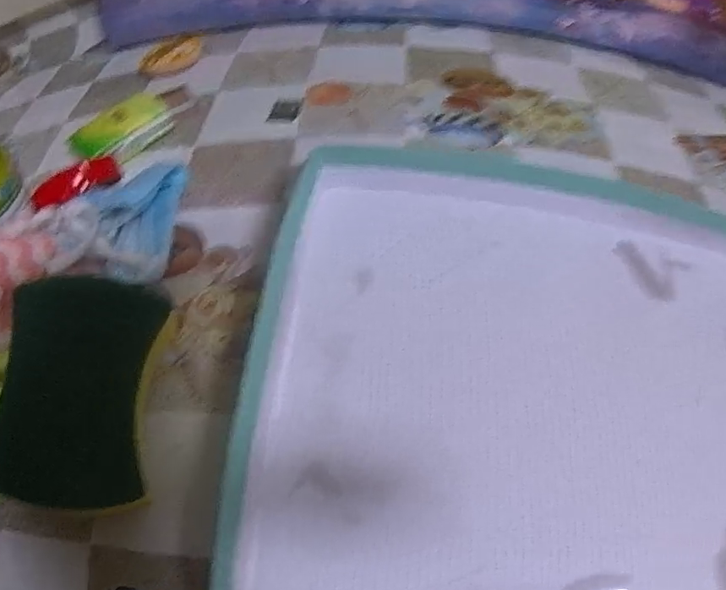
Find the distance between the tray at column 254, row 384 and the camera. (Unit: mm) Just the number.
194
Find the distance between the surface at column 226, row 80 and the camera. (Unit: mm) Just the number.
361
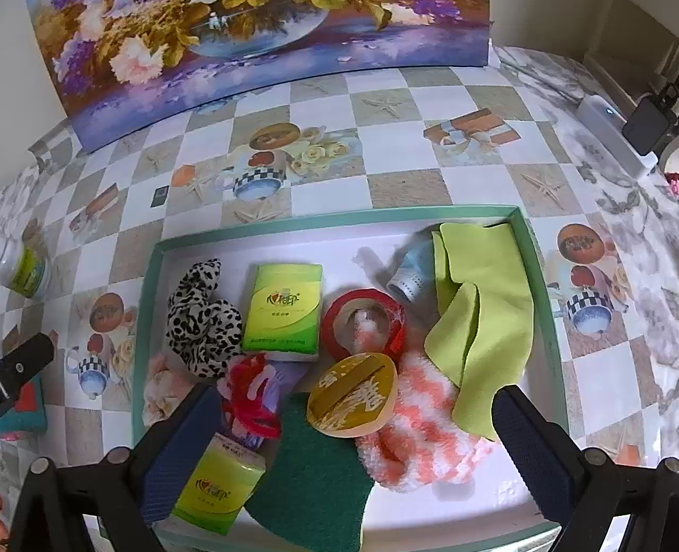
Find the distance between the surface at column 486, row 376 and the camera. (Unit: mm) Just the number.
147
Find the distance between the pink-and-white fuzzy sock at column 422, row 442 and the camera. (Unit: mm) Just the number.
134
